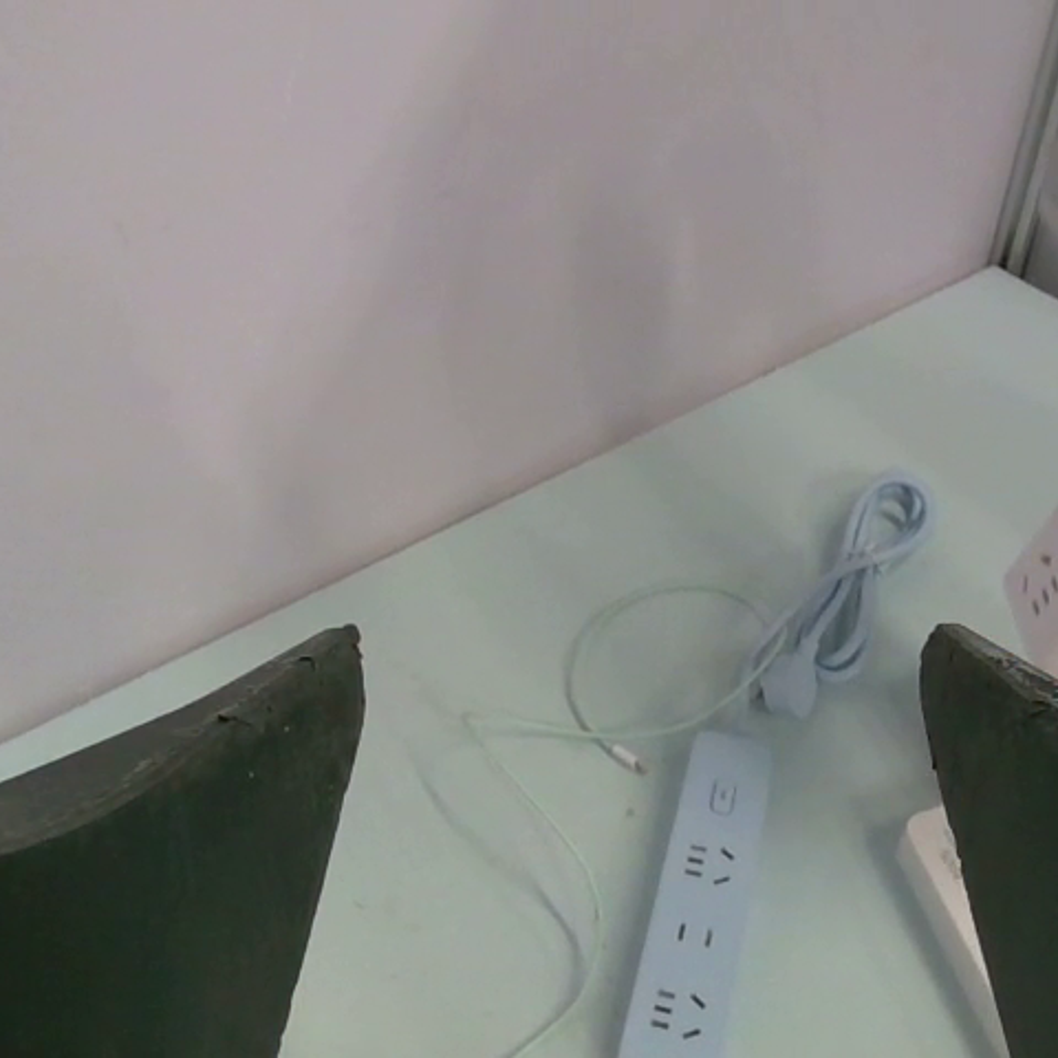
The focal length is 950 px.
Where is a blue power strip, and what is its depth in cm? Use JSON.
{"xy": [679, 997], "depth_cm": 41.9}
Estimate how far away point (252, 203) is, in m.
0.453
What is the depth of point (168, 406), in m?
0.489
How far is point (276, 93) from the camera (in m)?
0.429
